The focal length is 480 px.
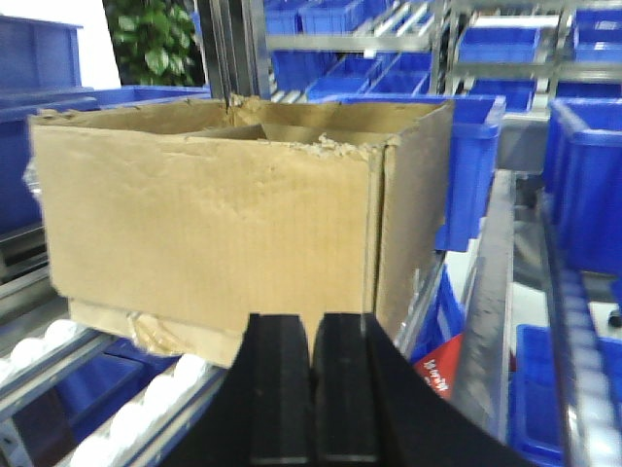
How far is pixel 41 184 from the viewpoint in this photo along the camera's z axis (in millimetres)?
408

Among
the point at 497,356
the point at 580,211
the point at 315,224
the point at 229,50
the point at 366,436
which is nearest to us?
the point at 366,436

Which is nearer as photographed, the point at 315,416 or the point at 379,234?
the point at 315,416

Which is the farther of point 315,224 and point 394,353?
point 315,224

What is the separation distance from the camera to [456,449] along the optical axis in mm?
67

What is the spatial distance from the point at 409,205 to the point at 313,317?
0.12 m

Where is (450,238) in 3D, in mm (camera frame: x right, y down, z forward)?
(182, 27, 630)

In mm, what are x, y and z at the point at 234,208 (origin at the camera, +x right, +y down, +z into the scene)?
(-54, -7, 343)

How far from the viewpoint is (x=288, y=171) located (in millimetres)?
321

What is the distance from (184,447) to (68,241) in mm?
387

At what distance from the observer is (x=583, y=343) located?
17.21 inches

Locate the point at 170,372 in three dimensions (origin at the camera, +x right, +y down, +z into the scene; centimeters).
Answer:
(-11.7, 12.9, 40.7)

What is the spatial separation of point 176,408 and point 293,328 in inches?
12.21

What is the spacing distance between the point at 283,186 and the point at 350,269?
0.239 feet

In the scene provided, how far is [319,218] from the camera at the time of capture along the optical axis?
1.059ft

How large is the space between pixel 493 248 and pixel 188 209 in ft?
1.34

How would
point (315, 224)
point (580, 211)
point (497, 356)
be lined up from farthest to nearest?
point (580, 211)
point (497, 356)
point (315, 224)

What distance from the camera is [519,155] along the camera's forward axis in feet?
3.16

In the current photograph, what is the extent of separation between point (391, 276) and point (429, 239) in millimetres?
183

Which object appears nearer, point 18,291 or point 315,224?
point 315,224

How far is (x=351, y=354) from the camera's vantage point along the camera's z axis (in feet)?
0.32

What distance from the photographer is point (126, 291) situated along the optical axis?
0.41 meters

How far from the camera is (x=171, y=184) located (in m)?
0.35
